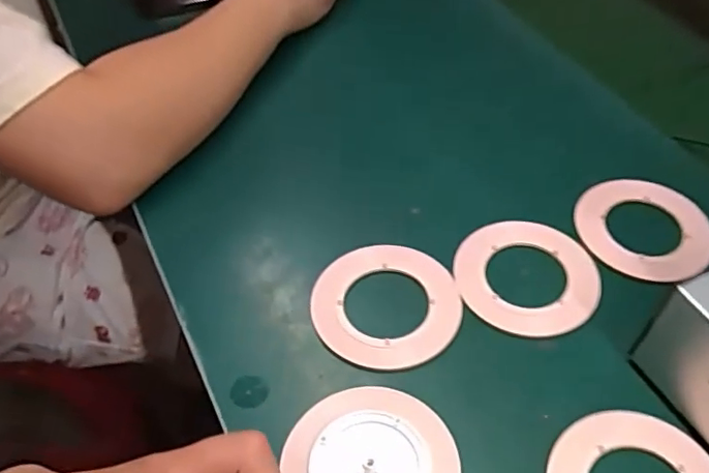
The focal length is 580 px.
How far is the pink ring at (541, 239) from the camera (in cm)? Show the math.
Edges: (455, 279), (601, 279)
Real size ~ 10.5 cm
Size in pixels = 601 - 455 = 146 px
Distance = focal length * real size / size in pixels = 580 * 10.5 / 146 = 41.7 cm
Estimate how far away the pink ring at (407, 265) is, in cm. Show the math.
Edges: (309, 308), (462, 308)
Real size ~ 10.6 cm
Size in pixels = 462 - 309 = 153 px
Distance = focal length * real size / size in pixels = 580 * 10.6 / 153 = 40.2 cm
